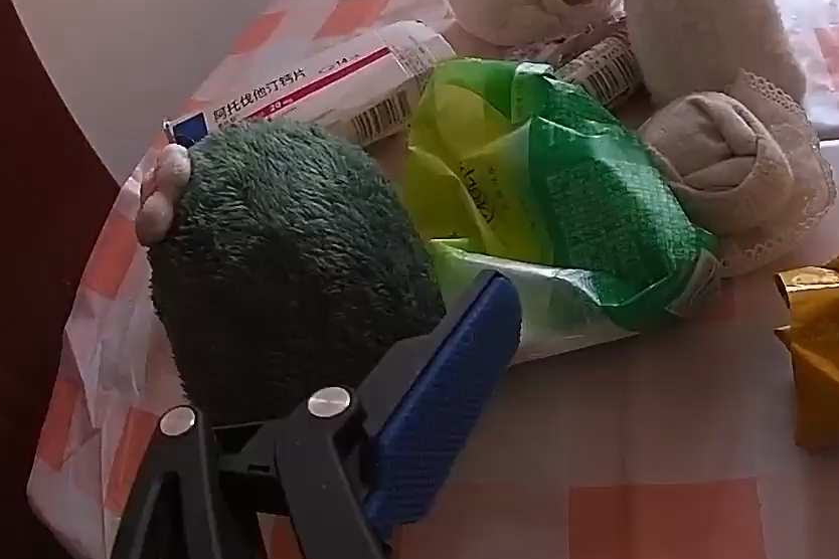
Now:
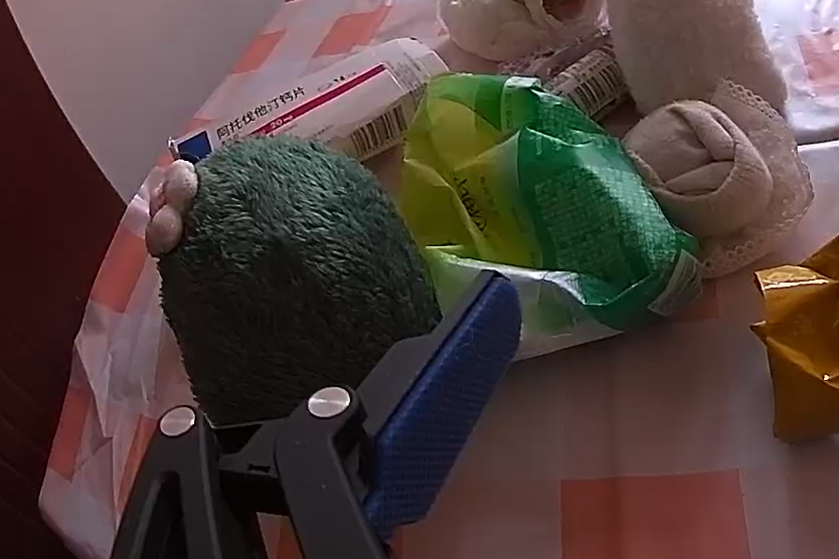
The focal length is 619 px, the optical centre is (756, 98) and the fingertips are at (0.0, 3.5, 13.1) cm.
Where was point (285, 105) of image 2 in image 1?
[285, 87]
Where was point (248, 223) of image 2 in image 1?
[243, 213]
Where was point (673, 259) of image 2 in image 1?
[693, 259]
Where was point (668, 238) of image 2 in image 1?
[688, 236]
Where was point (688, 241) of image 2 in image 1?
[708, 240]
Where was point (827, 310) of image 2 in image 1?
out of view
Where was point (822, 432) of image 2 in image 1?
out of view
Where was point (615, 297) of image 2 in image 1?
[631, 297]
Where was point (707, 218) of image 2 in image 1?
[726, 215]
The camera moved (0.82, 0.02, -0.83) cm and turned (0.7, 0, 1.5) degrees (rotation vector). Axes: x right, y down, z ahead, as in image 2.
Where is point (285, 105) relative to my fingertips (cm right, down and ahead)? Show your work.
Same point in image 1: (285, 87)
Lens distortion: too large to triangulate
Depth ~ 24.6 cm
Right of the camera ~ -23.8 cm
Down from the camera ~ 0.3 cm
From the fingertips = (right, down, depth) - fingertips = (-23.8, 0.3, 24.6) - (0.0, 3.5, 13.1) = (-23.8, -3.2, 11.5) cm
Between the fingers? no
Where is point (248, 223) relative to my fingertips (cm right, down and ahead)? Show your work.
Same point in image 1: (243, 213)
Lens distortion: too large to triangulate
Depth ~ 12.8 cm
Right of the camera ~ -14.3 cm
Down from the camera ~ 3.5 cm
From the fingertips = (right, down, depth) - fingertips = (-14.3, 3.5, 12.8) - (0.0, 3.5, 13.1) = (-14.3, 0.0, -0.3) cm
Between the fingers? no
